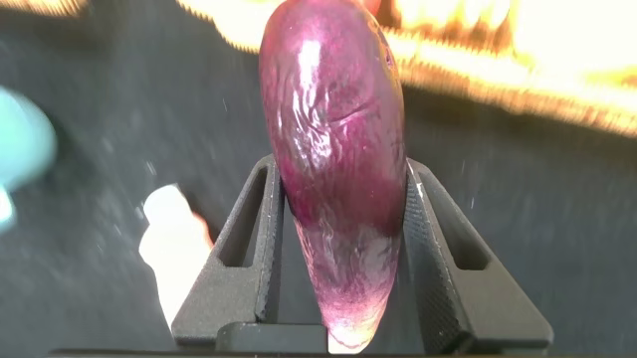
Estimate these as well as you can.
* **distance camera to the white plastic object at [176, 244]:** 0.226 m.
